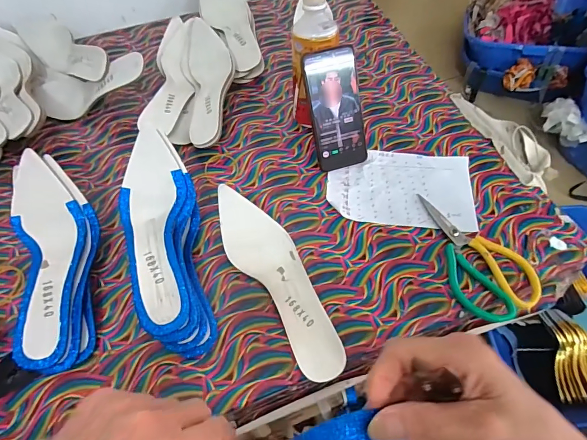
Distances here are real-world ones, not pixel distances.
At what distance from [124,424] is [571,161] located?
1.76 m

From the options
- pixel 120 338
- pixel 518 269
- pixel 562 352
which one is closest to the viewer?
pixel 120 338

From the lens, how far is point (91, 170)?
1.853 feet

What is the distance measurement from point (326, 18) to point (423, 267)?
353mm

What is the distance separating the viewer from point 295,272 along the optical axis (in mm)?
457

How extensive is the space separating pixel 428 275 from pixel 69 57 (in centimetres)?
69.9

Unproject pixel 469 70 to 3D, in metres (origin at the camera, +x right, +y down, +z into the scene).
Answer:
(0.783, -0.668, 1.646)

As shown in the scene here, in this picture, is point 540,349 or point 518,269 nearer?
point 518,269

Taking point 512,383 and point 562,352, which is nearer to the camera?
point 512,383

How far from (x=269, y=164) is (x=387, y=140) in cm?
19.5

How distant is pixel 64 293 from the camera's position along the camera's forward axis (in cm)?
42.5

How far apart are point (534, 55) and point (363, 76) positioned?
119.9 cm

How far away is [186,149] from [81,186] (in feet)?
0.53

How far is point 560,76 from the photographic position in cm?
152.6

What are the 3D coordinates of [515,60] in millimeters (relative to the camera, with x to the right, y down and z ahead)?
(903, -652, 1505)

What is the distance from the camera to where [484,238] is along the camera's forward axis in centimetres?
49.1

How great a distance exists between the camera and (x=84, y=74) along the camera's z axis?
619 millimetres

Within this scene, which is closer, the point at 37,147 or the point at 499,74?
the point at 37,147

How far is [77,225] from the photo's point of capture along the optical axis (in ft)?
1.54

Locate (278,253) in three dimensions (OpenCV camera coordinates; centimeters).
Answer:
(-2.0, 4.2, 46.9)

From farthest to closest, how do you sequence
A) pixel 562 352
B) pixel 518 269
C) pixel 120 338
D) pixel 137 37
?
pixel 562 352
pixel 137 37
pixel 518 269
pixel 120 338

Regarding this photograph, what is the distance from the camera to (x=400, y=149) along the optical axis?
58.2 cm

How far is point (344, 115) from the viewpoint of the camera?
1.745ft
